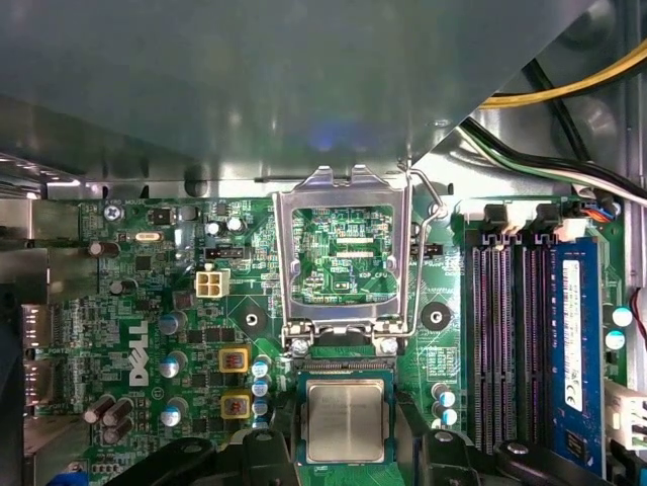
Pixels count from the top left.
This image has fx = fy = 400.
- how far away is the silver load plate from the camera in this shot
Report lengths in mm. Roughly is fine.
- It's 139 mm away.
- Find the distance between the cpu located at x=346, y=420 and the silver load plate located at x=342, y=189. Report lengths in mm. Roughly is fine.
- About 88 mm.
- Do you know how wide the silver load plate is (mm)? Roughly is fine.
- 49 mm or so.
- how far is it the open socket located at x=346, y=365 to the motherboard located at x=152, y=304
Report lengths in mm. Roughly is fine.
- Straight line: 83 mm.
